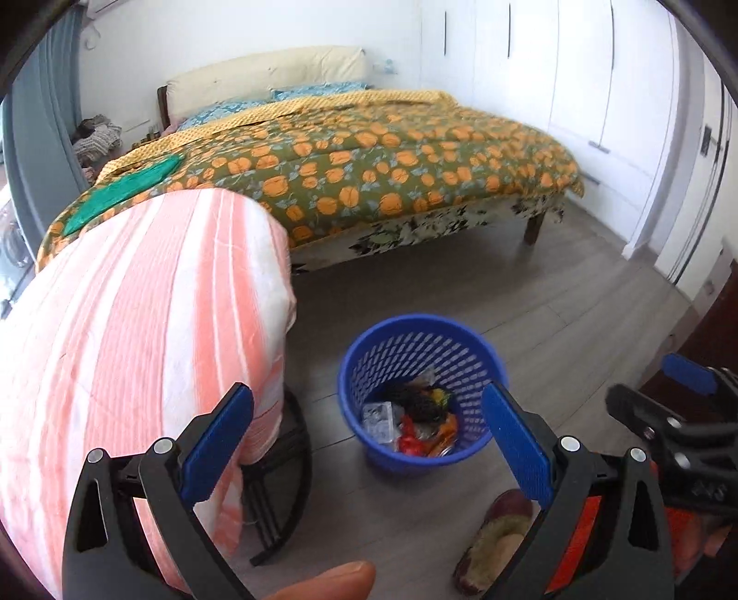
(1) depth check: the point at (402, 251) vs the point at (412, 230), which is farther
Reply in plain English.
Solution: The point at (402, 251) is further away.
(2) Tell me how far into the scene the point at (572, 214) sits, measured from the camera. Answer in centimeters. Reply in plain English.
Solution: Close to 136 cm.
(3) Could you estimate how far the point at (598, 406) is from the camera, in centimeters? Reply in plain English.
Solution: Close to 56 cm.
(4) Judging by depth only, is the point at (196, 400) nearer to the viewer than the point at (561, 363)? Yes or no?
Solution: yes
